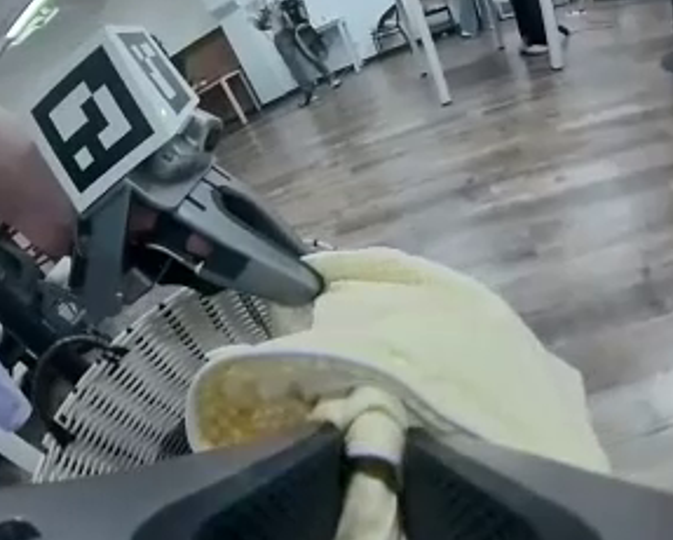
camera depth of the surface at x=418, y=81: 256.3 cm
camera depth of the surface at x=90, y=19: 415.7 cm
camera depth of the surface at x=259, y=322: 45.4 cm
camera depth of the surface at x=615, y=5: 253.1 cm
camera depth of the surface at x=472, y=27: 364.6 cm
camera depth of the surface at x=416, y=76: 273.3 cm
